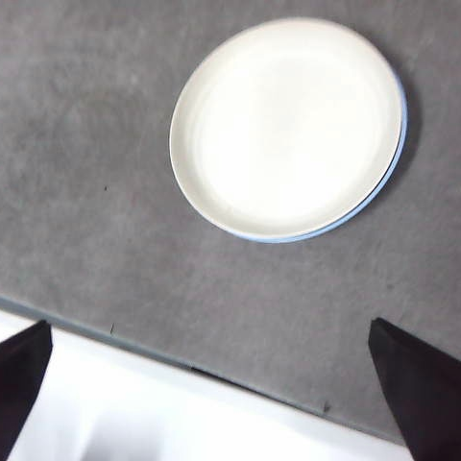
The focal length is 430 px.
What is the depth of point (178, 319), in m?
0.413
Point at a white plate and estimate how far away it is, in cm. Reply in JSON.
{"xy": [284, 126], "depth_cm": 40.5}
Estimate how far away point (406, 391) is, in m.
0.102
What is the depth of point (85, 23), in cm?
57.0
